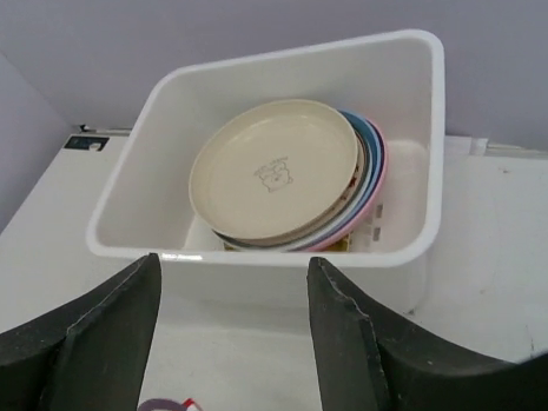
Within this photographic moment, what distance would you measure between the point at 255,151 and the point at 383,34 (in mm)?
191

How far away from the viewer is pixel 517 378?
0.039 meters

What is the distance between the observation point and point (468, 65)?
0.514 meters

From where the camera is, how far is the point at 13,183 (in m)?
0.847

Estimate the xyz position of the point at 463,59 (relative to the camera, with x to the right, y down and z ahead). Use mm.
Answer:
(205, -158, 510)

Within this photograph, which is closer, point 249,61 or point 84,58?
point 249,61

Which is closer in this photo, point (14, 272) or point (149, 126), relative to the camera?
point (149, 126)

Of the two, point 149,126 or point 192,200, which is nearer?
point 192,200

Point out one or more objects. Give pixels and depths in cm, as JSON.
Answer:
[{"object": "glossy cream plate", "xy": [275, 170], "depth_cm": 53.1}]

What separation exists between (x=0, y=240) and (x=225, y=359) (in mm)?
518

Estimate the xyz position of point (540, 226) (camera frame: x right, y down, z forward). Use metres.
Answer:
(0.280, 0.022, 0.494)

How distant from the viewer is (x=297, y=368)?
48.5 centimetres

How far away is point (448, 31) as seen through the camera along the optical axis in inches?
19.24

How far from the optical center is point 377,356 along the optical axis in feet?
0.242

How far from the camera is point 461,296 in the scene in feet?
1.563

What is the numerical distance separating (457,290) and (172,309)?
33.7 centimetres

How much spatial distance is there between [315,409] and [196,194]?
261 millimetres

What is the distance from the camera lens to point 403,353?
7.3 centimetres
